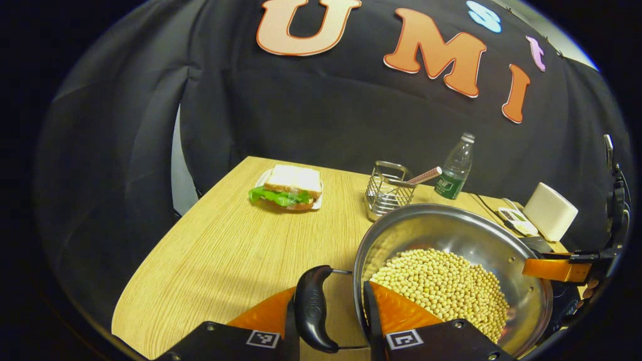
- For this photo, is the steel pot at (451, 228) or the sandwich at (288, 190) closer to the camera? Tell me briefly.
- The steel pot is closer.
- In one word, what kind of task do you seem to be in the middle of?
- Cooking
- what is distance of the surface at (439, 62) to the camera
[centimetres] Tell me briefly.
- Roughly 44 centimeters.
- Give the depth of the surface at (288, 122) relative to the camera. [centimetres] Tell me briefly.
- Around 61 centimeters.
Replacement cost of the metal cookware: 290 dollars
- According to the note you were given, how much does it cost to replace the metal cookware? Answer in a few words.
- 290 dollars
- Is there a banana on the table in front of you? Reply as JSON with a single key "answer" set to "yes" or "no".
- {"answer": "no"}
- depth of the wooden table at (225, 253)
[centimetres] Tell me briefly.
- Estimated at 23 centimeters.
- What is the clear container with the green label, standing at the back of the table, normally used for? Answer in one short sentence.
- It is normally used for holding a drink.
